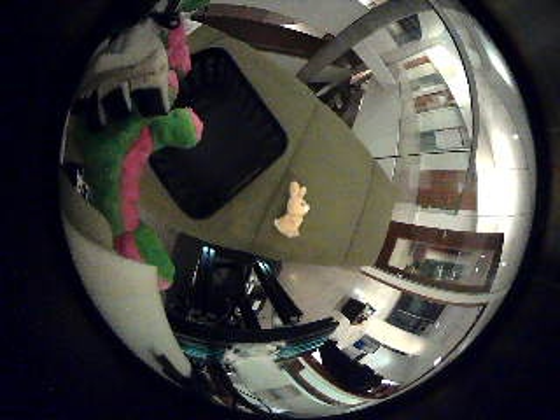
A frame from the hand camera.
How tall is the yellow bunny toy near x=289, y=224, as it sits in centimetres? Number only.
8.2
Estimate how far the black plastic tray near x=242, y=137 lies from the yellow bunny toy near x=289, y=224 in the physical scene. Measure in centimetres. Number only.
32.8
